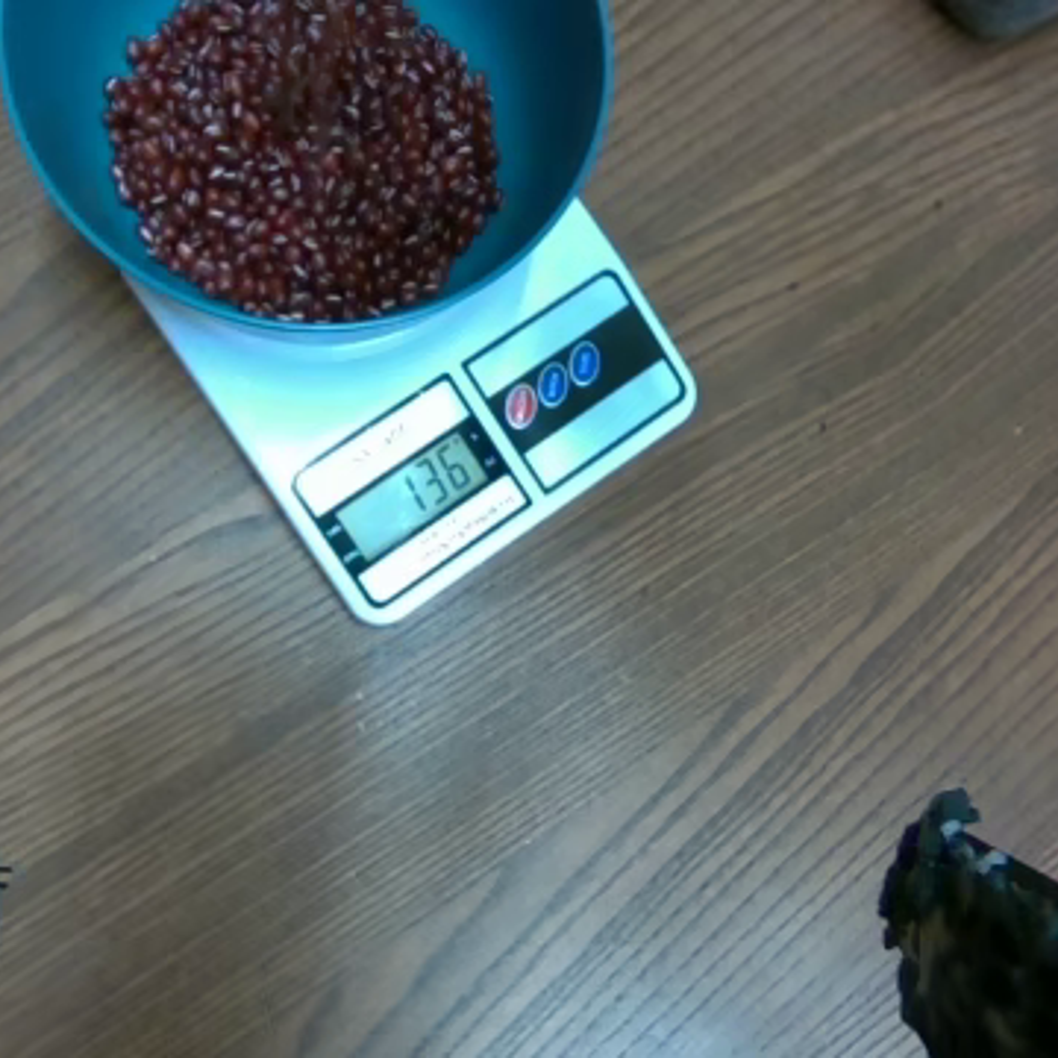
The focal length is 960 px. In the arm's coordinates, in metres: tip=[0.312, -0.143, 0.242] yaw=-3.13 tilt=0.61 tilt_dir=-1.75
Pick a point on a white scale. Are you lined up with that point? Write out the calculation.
White scale: at (427, 436)
Spot straight below the gripper: (357, 722)
Offset right in the image ≈ 0.022 m
Offset up in the image ≈ 0.099 m
Image right, in the arm's axes = (cos(yaw), sin(yaw)) = (cos(-3.13), sin(-3.13)) = (-1.000, -0.012)
Image up, in the arm's axes = (-sin(yaw), cos(yaw)) = (0.012, -1.000)
Move = offset right × image right + offset up × image up = 0.022 × (-1.000, -0.012) + 0.099 × (0.012, -1.000) = (-0.021, -0.099) m
Target = tip + move = (0.312, -0.143) + (-0.021, -0.099) = (0.291, -0.242) m
Distance to move = √((-0.021)² + (-0.099)²) = 0.101 m
Lined up (within 0.02 m)? 0.101 ≥ 0.02, so no
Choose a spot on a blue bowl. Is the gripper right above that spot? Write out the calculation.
Blue bowl: at (530, 69)
Spot straight below the gripper: (357, 722)
Offset right in the image ≈ 0.049 m
Offset up in the image ≈ 0.211 m
Image right, in the arm's axes = (cos(yaw), sin(yaw)) = (cos(-3.13), sin(-3.13)) = (-1.000, -0.012)
Image up, in the arm's axes = (-sin(yaw), cos(yaw)) = (0.012, -1.000)
Move = offset right × image right + offset up × image up = 0.049 × (-1.000, -0.012) + 0.211 × (0.012, -1.000) = (-0.046, -0.212) m
Target = tip + move = (0.312, -0.143) + (-0.046, -0.212) = (0.266, -0.355) m
Distance to move = √((-0.046)² + (-0.212)²) = 0.217 m
Lined up (within 0.02 m)? 0.217 ≥ 0.02, so no
